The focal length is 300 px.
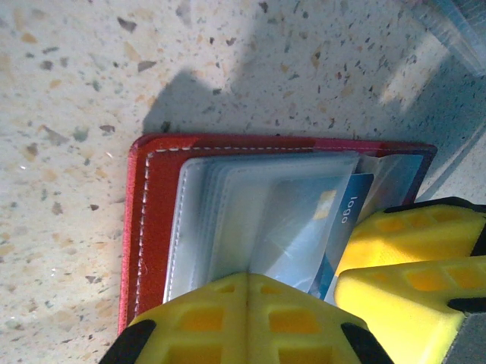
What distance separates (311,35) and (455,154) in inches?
6.47

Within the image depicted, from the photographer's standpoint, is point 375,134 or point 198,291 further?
point 375,134

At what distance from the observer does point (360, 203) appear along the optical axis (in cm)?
12.1

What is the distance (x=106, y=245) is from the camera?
0.071 metres

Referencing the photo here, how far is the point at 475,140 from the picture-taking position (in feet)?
0.659

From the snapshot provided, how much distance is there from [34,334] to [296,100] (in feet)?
0.298

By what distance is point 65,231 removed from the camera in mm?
64

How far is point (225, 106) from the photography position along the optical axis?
7.3 cm

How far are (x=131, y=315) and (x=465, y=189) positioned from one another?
27.5 centimetres

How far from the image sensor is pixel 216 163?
7.1 centimetres

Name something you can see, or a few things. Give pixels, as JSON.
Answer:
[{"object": "clear pockets", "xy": [250, 205]}]

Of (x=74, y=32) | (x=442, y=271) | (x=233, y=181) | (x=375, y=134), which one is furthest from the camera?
(x=375, y=134)

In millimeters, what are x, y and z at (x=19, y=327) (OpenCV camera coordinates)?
(-52, 34, 68)

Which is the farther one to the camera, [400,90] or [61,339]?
[400,90]

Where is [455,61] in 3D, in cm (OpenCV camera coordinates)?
(9.5, -5.4, 13.1)

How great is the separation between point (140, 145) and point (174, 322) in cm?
3.8

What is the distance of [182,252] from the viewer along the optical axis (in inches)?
3.09

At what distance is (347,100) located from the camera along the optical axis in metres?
0.099
